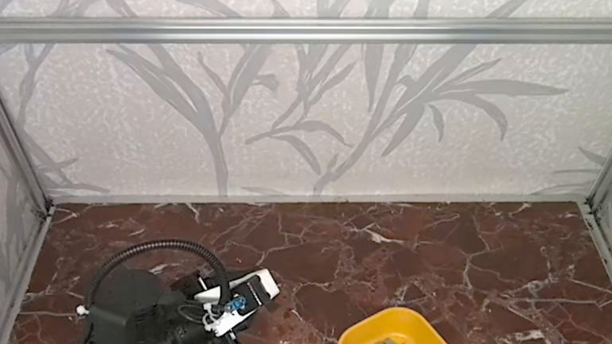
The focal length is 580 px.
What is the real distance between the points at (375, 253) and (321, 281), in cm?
13.0
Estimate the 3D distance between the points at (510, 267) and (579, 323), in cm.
16.1
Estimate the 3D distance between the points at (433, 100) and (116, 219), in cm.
67.5
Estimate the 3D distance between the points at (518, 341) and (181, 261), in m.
0.638
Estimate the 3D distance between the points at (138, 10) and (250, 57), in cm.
20.0
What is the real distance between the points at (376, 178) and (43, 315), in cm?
71.3
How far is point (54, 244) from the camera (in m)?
1.168
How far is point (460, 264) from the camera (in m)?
1.135
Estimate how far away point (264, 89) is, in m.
1.080
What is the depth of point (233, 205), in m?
1.244
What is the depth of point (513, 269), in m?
1.134
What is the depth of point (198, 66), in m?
1.038
